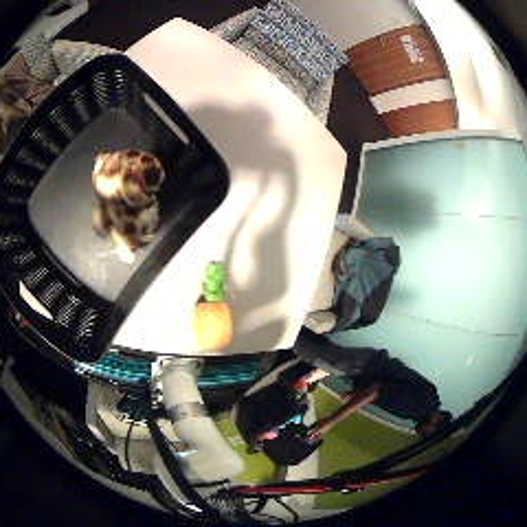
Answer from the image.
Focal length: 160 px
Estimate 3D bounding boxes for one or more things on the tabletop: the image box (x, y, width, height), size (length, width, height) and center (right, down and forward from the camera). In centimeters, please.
1. pineapple toy: [193, 261, 40, 90]; [17.4, 6.4, 8.2]; [-10.4, 8.7, 32.6] cm

